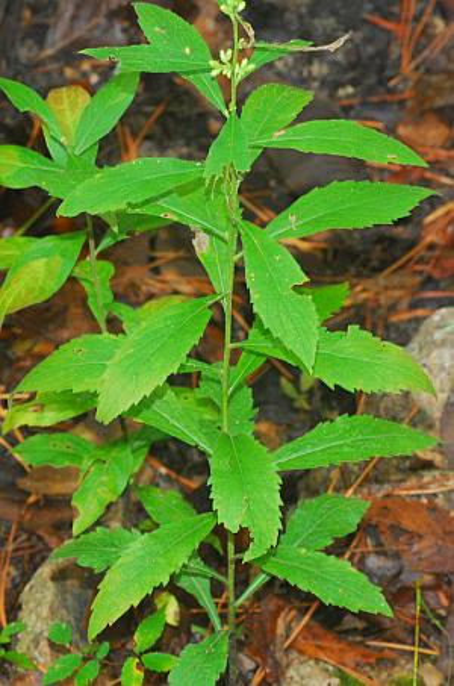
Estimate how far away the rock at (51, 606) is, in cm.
94.6
